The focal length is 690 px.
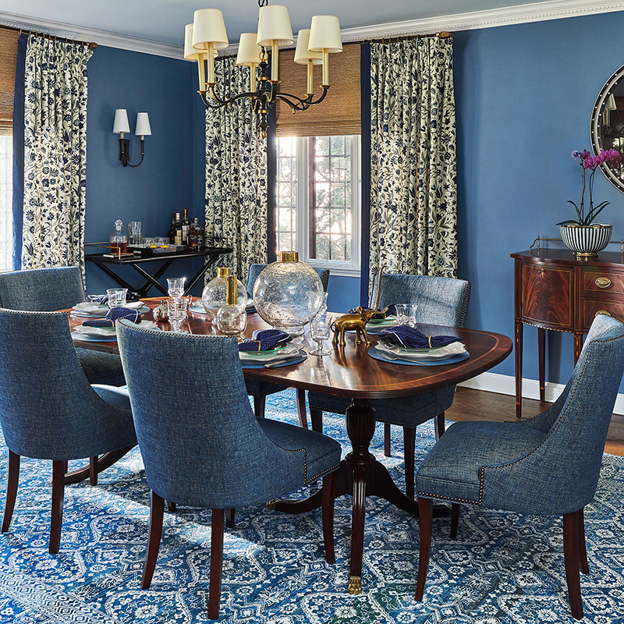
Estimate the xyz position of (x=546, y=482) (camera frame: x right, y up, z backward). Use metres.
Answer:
(0.69, -0.50, -2.04)

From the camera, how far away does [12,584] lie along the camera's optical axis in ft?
7.59

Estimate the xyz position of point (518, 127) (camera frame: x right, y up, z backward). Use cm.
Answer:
(134, 120, -447)

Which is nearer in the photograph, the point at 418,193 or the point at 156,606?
the point at 156,606

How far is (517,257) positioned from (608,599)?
90.4 inches

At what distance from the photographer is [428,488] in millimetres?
2168

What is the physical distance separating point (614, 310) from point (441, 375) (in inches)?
76.8

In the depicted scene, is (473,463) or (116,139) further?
(116,139)

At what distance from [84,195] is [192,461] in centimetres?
339

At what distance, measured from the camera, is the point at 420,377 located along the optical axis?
2205 mm

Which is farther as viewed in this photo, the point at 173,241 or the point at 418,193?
the point at 173,241

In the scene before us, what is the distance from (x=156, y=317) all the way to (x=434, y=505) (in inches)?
56.1

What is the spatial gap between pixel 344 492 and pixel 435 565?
44 centimetres

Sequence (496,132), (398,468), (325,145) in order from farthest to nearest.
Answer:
(325,145) > (496,132) > (398,468)

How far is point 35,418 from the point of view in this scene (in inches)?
94.6

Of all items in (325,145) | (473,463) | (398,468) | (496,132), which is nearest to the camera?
(473,463)

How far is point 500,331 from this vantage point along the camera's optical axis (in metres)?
4.71

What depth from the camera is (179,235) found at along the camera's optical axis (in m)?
5.56

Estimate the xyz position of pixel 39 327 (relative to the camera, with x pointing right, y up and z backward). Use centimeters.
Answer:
(-91, -5, -230)

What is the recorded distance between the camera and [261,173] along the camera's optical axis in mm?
5414

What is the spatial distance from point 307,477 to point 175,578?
0.59 metres

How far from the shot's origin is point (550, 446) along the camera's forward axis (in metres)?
2.02

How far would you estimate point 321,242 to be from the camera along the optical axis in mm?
5598
